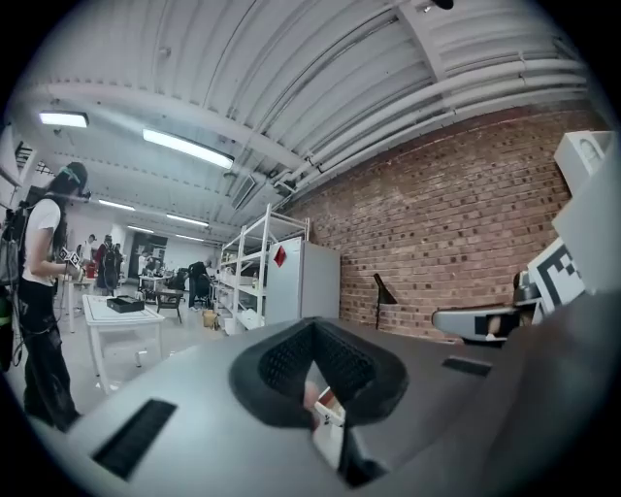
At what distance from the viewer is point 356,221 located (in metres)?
1.49

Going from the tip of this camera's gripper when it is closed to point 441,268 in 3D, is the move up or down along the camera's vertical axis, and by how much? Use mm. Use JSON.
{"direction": "down", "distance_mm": 84}

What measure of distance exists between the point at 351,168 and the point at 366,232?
88.2cm

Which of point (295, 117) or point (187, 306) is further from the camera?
point (187, 306)

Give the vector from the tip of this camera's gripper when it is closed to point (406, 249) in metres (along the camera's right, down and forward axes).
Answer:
(0.770, -0.050, 0.964)

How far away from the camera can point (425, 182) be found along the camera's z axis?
1001mm

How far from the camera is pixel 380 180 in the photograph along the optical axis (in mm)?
1333

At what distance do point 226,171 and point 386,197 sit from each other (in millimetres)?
2516

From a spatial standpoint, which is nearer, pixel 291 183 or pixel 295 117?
pixel 295 117

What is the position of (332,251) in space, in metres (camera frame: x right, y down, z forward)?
(0.209, 0.023, 1.402)

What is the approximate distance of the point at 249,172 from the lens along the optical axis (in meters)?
2.19

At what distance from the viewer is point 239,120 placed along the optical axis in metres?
1.30

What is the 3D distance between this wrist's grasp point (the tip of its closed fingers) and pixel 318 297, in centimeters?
114.5

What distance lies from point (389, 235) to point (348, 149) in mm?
986

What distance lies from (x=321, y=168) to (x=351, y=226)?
32.03 inches

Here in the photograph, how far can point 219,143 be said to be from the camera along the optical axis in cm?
156.9

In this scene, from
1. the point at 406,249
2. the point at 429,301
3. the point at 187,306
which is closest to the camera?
the point at 429,301

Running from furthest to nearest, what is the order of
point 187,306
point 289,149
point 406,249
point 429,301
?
point 187,306 > point 289,149 > point 406,249 > point 429,301

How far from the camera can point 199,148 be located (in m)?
1.21

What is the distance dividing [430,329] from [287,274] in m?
1.18

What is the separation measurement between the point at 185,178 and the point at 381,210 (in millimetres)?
3407

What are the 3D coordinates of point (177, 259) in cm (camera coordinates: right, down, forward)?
(-449.4, 34.2, 392.5)

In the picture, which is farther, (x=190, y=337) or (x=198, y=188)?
(x=198, y=188)

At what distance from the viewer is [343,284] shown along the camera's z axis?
1.47 m

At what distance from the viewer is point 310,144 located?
5.639 feet

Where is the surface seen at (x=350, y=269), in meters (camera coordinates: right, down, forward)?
(0.405, 0.201, 1.443)

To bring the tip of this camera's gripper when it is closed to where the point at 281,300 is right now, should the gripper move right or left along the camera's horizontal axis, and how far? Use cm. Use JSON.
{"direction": "left", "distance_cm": 24.7}
